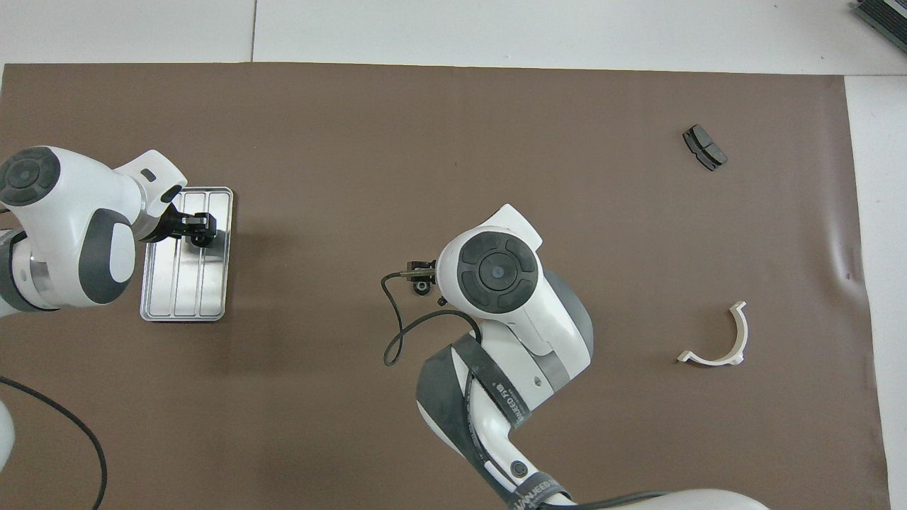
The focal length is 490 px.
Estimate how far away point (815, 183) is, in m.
0.897
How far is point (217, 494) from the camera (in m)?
0.814
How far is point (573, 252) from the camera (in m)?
0.884
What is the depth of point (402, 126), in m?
0.917
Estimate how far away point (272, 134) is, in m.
0.901
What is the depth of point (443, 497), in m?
0.822
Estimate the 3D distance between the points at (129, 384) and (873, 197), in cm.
137.6
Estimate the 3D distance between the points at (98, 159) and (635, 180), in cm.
99.5
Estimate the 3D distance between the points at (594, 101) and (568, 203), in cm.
20.9
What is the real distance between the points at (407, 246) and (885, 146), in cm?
91.8
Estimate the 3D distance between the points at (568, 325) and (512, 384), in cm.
7.4
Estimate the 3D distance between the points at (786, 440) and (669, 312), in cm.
29.6
